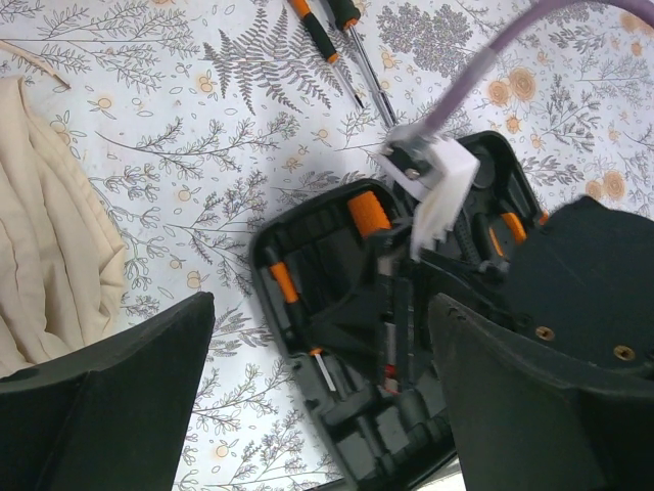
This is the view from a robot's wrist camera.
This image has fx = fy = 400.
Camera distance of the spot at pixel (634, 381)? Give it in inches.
2.7in or so.
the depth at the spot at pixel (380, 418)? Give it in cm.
Close to 33.5cm.
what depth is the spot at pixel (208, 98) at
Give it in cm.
About 32.7cm from the camera.
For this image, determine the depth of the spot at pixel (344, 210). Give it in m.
Maybe 0.350m.
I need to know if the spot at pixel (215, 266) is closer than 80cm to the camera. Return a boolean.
true
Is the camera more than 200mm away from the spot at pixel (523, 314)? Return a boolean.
false
